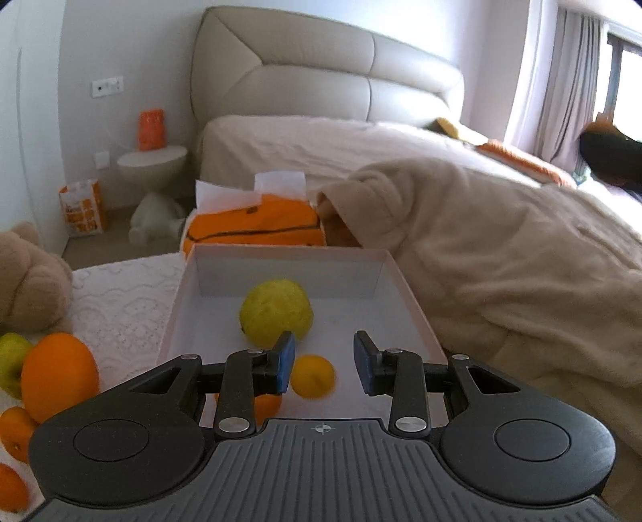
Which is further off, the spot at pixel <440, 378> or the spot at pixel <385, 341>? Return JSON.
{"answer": "spot at pixel <385, 341>"}
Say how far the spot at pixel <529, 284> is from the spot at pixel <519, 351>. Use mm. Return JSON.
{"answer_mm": 55}
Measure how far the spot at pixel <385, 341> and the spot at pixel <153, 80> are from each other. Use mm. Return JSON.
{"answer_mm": 1512}
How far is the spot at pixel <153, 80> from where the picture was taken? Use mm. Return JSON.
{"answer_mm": 1067}
